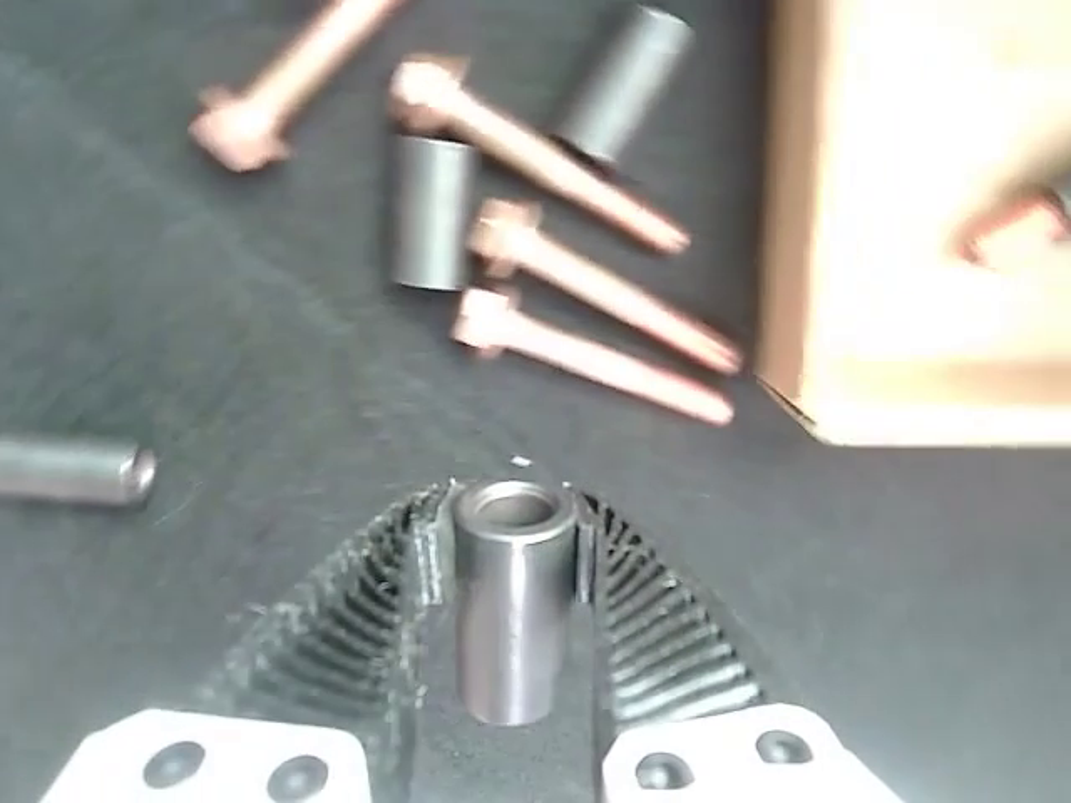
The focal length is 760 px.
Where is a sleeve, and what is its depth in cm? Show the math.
Pixel: (514, 604)
Opposite edges: (516, 482), (516, 725)
Span in the image = 725 - 482 = 243 px
True span ≈ 4.1 cm
Depth = focal length * true span / span in the image = 760 * 4.1 / 243 = 12.8 cm
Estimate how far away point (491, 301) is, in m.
0.20
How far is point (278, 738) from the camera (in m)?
0.08
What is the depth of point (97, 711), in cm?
23.7
